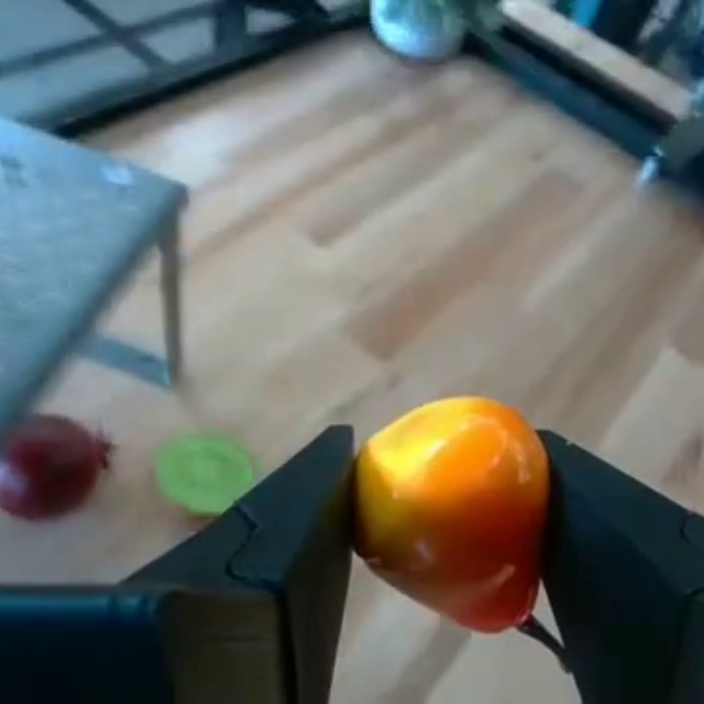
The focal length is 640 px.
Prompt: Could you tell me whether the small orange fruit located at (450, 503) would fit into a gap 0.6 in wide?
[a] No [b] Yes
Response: [a] No

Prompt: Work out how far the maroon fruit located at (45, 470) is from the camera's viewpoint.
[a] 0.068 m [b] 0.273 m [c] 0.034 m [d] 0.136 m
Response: [b] 0.273 m

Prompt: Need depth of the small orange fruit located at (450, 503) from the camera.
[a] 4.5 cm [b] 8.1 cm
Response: [b] 8.1 cm

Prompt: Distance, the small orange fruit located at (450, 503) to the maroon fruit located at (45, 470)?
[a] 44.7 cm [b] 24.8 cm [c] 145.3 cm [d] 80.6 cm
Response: [b] 24.8 cm

